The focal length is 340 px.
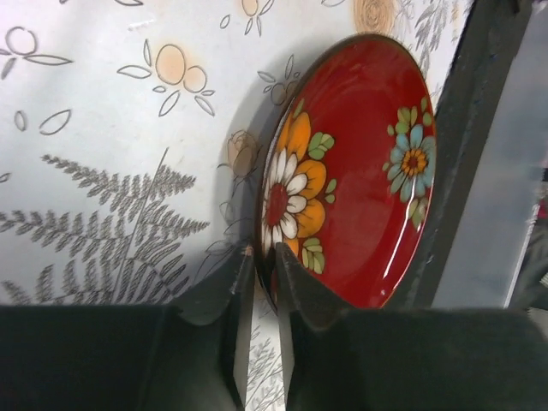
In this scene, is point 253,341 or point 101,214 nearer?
point 101,214

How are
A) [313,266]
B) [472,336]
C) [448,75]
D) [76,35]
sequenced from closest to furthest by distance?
[472,336], [76,35], [313,266], [448,75]

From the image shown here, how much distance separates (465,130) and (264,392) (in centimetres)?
28.3

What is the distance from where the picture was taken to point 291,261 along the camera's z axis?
0.12 meters

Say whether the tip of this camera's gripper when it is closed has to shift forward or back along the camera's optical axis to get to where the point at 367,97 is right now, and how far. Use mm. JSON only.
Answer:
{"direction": "forward", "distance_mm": 29}

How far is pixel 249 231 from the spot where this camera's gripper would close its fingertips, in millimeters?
10

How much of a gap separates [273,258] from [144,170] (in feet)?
0.21

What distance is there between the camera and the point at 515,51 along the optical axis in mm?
363

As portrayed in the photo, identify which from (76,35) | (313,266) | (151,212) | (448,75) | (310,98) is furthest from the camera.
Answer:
(448,75)

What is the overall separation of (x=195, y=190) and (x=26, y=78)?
6.1 cm

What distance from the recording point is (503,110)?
1.233 feet

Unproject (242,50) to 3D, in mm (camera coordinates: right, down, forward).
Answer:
(-10, -62, 131)

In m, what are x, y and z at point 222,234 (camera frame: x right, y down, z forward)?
(-0.019, 0.011, 0.142)

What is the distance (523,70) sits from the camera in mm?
396

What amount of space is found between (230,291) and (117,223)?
0.161ft

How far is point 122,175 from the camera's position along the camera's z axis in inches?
4.31

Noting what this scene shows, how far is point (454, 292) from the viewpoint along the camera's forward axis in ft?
1.26

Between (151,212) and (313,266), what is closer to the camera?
(151,212)

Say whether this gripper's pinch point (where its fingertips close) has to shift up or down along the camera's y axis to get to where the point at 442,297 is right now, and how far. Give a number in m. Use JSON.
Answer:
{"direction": "down", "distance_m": 0.077}

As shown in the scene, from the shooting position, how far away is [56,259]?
0.332ft

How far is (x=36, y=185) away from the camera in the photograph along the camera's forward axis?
0.09m

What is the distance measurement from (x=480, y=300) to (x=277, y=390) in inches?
16.32

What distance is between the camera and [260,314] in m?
0.17

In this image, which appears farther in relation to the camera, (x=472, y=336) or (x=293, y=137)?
(x=293, y=137)

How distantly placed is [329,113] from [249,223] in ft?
0.22

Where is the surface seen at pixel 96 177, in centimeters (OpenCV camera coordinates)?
(-5.3, -1.0, 10.4)

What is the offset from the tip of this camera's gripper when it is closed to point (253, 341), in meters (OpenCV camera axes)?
(-0.005, 0.049, 0.019)
